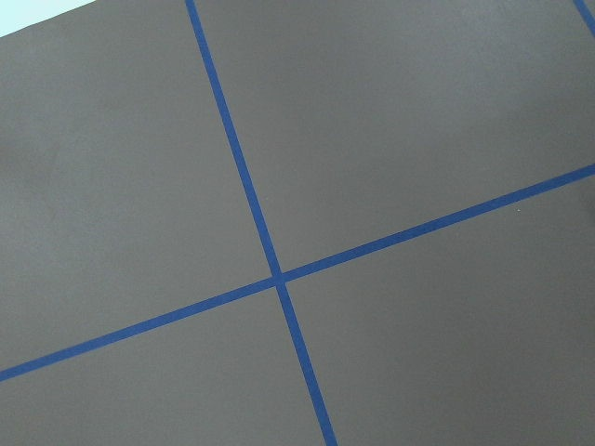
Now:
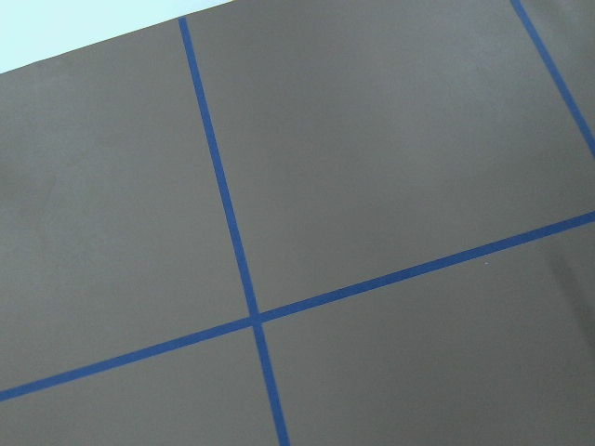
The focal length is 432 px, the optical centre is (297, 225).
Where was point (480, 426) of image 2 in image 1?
[518, 377]
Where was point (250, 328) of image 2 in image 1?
[273, 288]
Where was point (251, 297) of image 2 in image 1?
[272, 257]
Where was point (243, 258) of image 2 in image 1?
[261, 218]
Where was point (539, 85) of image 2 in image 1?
[565, 20]
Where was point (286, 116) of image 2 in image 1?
[298, 67]
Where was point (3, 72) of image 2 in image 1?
out of view
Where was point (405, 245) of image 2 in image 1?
[431, 195]
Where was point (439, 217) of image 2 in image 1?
[465, 165]
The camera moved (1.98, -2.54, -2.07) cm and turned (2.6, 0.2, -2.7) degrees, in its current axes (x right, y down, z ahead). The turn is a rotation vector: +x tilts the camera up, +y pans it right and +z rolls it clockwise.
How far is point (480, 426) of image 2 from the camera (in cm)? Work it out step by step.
Match in image 1: (518, 377)
Lens distortion: small
Corrected for the turn = (518, 377) rotated by (-2.6, -0.2, 2.7) degrees = (512, 410)
Disparity in x = 512 - 480 = 32 px
Pixels from centre = 512 - 297 = 215 px
Depth = (focal length * move right - pixels from centre * move ahead) / disparity = (432 * 1.98 - 215 * (-2.07)) / 32 = (855.36 - (-445.05)) / 32 = 1300.41 / 32 = 40.6 cm
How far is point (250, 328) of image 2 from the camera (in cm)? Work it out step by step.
Match in image 1: (273, 288)
Lens distortion: small
Corrected for the turn = (273, 288) rotated by (-2.6, -0.2, 2.7) degrees = (268, 307)
Disparity in y = 307 - 328 = -21 px
Pixels from centre = 307 - 225 = 82 px
Depth = (focal length * move down - pixels from centre * move ahead) / disparity = (432 * (-2.54) - 82 * (-2.07)) / (-21) = (-1097.28 - (-169.74)) / (-21) = -927.54 / (-21) = 44.2 cm
